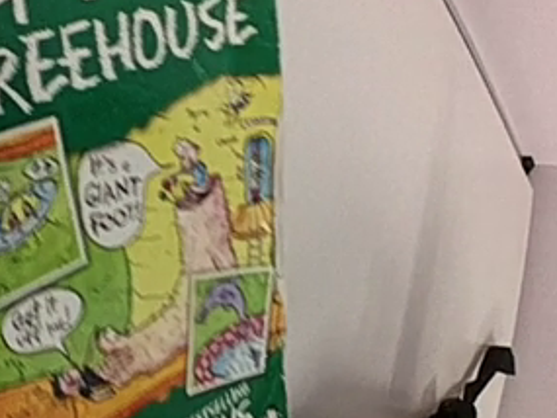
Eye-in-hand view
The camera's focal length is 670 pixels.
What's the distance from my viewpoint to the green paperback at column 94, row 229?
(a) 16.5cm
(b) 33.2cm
(a)
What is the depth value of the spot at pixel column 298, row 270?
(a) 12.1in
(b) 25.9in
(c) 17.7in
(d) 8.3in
(a)
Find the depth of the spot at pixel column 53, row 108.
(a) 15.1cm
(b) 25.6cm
(a)
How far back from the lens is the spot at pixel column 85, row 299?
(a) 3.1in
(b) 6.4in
(b)
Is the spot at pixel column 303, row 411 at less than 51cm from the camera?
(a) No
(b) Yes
(b)
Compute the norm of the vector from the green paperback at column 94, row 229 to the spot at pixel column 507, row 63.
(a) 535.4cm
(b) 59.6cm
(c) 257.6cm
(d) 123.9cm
(b)
